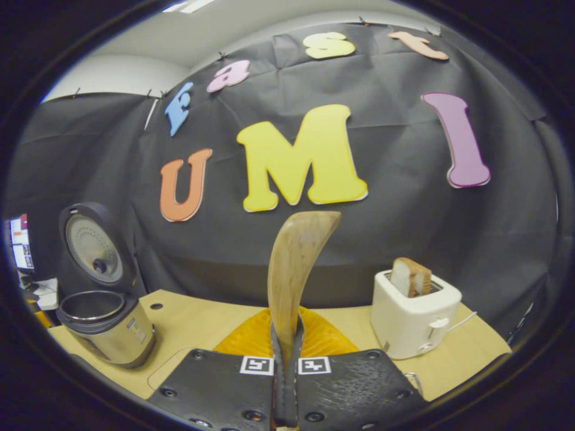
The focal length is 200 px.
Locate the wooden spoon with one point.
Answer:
[292, 269]

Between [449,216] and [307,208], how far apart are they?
1.243 feet

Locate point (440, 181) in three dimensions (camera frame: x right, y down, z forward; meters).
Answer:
(0.371, -0.107, 0.368)

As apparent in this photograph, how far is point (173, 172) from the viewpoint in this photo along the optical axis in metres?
0.77

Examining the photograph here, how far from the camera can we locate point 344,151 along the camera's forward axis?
1.554 feet

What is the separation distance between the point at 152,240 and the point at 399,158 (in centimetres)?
104.6

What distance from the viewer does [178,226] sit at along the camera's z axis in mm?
719

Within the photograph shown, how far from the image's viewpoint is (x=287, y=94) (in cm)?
55.1

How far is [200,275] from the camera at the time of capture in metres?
0.66

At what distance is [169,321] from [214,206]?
469 millimetres

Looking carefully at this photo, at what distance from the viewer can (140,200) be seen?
0.84m

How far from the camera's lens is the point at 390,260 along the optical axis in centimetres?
43.2

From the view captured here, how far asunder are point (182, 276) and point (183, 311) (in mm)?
219

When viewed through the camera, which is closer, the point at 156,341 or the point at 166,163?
the point at 156,341

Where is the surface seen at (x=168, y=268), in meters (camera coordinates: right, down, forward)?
(-0.548, 0.261, 0.749)

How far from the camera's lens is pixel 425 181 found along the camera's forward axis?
385mm

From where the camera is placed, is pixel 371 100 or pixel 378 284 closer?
pixel 378 284

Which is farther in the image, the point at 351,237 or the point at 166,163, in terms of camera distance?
the point at 166,163
